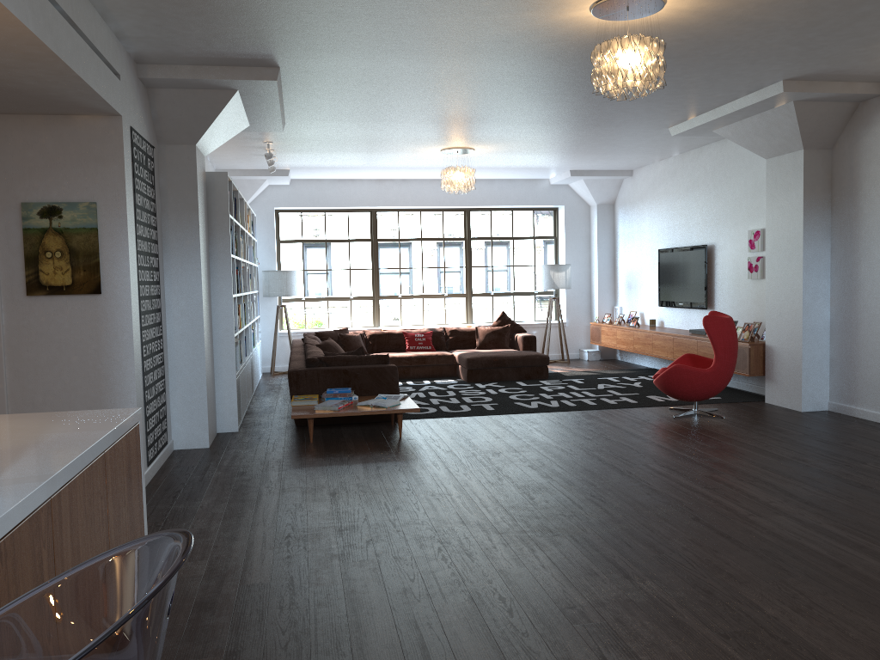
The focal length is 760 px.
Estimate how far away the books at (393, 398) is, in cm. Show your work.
Endpoints: (376, 396), (407, 398)
Physical size ≈ 29.2 cm
Size in pixels = √((407 - 376)² + (398 - 396)²) = 31 px
Depth = focal length · physical size / size in pixels = 760 · 29.2 / 31 = 715.9 cm
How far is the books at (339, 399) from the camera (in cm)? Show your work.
Endpoints: (321, 397), (358, 397)
Physical size ≈ 35.1 cm
Size in pixels = 358 - 321 = 37 px
Depth = focal length · physical size / size in pixels = 760 · 35.1 / 37 = 721.0 cm
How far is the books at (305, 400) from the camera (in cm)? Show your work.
Endpoints: (291, 401), (318, 399)
Physical size ≈ 25.7 cm
Size in pixels = √((318 - 291)² + (401 - 399)²) = 27 px
Depth = focal length · physical size / size in pixels = 760 · 25.7 / 27 = 723.4 cm
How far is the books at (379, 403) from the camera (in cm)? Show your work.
Endpoints: (358, 402), (400, 404)
Physical size ≈ 37.7 cm
Size in pixels = √((400 - 358)² + (404 - 402)²) = 42 px
Depth = focal length · physical size / size in pixels = 760 · 37.7 / 42 = 682.2 cm
